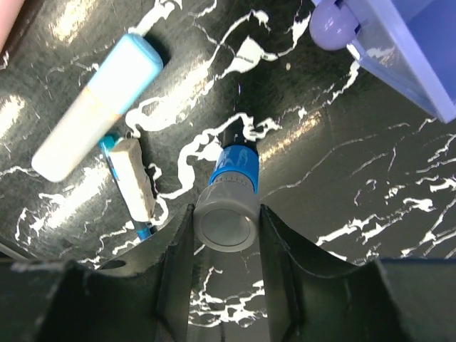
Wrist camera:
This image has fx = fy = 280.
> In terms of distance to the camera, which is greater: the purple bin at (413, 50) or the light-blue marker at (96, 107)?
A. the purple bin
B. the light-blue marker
B
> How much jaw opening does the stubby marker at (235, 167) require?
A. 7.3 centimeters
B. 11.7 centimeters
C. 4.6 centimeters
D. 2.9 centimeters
D
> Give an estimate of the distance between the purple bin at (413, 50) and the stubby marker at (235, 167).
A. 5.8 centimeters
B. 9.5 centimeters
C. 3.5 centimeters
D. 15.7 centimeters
B
